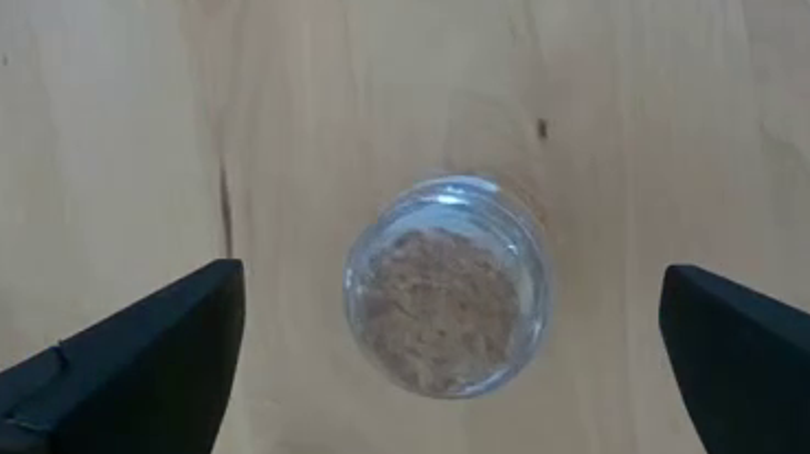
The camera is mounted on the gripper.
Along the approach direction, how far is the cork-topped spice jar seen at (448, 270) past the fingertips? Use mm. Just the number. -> 14
